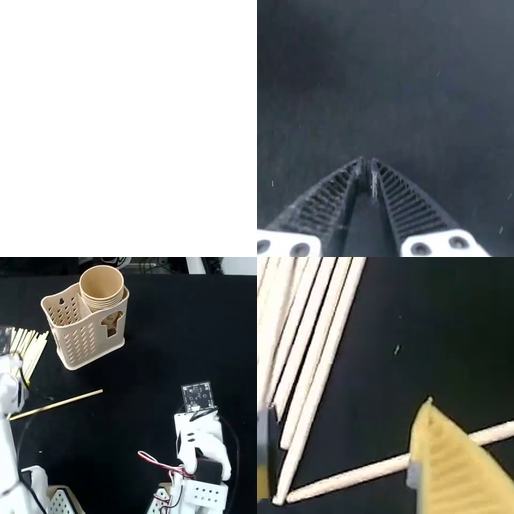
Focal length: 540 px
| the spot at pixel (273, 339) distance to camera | 23.9 centimeters. |
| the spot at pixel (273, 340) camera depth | 23.9 centimeters. |
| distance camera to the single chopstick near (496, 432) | 23.5 centimeters. |
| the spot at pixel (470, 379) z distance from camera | 23.8 centimeters. |
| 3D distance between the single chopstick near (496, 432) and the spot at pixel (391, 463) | 4.4 centimeters. |
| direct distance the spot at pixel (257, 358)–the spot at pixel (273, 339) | 1.1 centimeters. |
